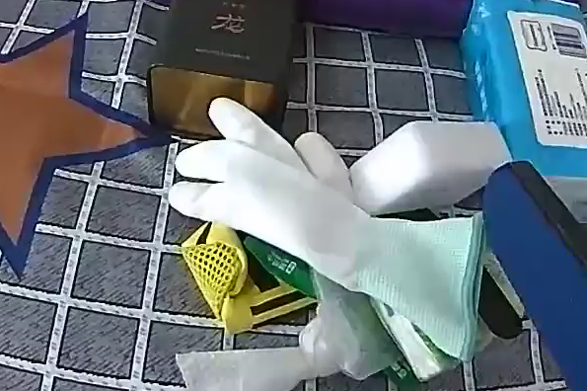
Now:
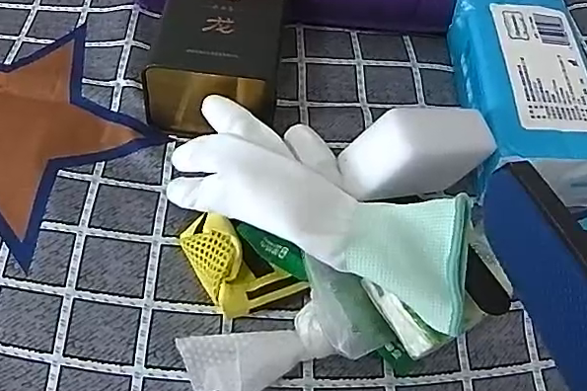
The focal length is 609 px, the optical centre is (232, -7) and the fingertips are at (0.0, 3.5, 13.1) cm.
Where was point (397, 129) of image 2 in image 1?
[414, 144]
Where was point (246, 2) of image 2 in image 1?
out of view
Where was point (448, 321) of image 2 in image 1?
[460, 346]
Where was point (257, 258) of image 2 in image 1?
[263, 271]
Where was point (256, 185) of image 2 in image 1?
[266, 196]
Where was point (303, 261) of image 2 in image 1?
[311, 277]
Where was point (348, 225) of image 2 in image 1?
[360, 243]
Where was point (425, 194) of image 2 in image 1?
[438, 208]
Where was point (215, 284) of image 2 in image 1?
[218, 298]
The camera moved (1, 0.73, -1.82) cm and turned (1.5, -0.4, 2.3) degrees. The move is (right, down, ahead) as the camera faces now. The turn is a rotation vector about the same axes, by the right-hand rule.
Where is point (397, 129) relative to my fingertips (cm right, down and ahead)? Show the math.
In image 1: (414, 144)
Lens distortion: too large to triangulate
Depth by eye: about 29.0 cm
Right of the camera: about 8.2 cm
Down from the camera: about 6.8 cm
Offset = (right, down, depth) - fingertips = (8.2, 6.8, 29.0) - (0.0, 3.5, 13.1) = (8.2, 3.3, 15.9) cm
Between the fingers? no
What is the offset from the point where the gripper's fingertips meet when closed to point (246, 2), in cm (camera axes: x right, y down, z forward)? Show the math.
In image 1: out of view, so can't triangulate
Depth by eye: about 39.5 cm
Right of the camera = (x - centre x) * depth / focal length = (246 - 232) * 39.5 / 609 = 0.9 cm
Down from the camera = (y - centre y) * depth / focal length = (2 - (-7)) * 39.5 / 609 = 0.6 cm
Offset = (right, down, depth) - fingertips = (0.9, 0.6, 39.5) - (0.0, 3.5, 13.1) = (0.9, -2.9, 26.4) cm
Between the fingers? no
